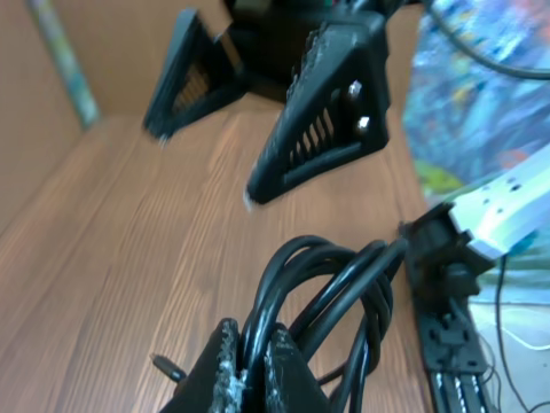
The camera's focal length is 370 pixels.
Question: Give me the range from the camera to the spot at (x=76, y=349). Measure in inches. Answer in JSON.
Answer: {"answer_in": 20.5}

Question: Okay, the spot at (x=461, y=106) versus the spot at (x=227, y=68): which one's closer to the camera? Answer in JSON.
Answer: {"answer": "spot at (x=227, y=68)"}

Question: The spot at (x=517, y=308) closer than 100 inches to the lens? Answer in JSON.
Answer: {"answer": true}

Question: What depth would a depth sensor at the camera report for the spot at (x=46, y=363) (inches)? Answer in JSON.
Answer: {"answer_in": 20.0}

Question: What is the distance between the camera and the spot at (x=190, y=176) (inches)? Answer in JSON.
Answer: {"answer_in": 31.2}

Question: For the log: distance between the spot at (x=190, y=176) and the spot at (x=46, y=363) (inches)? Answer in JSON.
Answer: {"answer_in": 16.8}

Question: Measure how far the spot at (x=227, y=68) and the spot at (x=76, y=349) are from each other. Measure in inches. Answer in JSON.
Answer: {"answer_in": 18.8}

